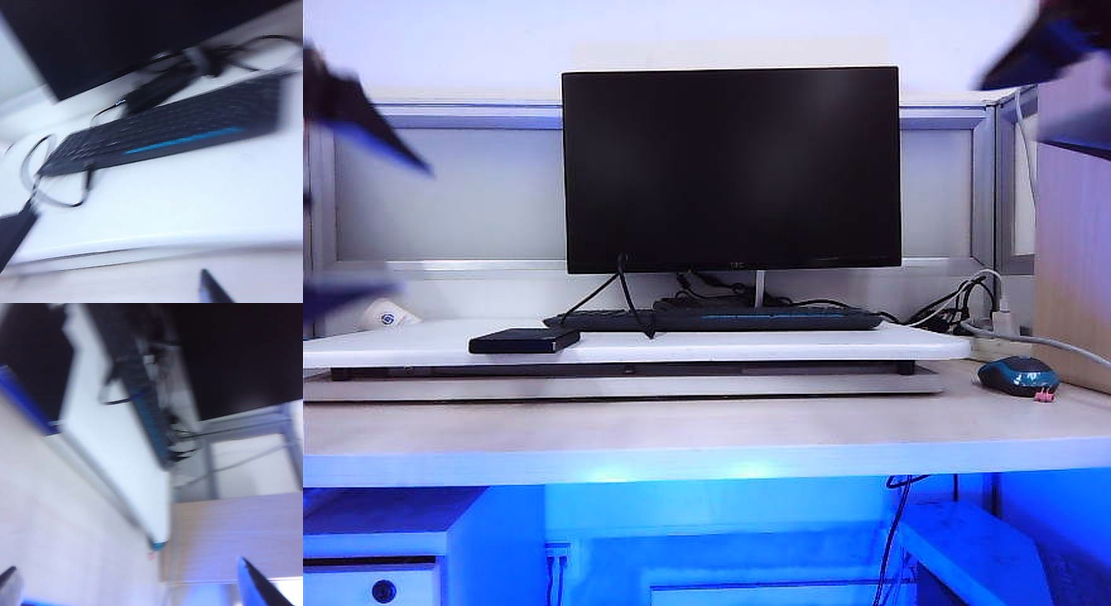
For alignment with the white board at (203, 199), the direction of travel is right.
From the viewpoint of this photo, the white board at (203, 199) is 39.6 cm away.
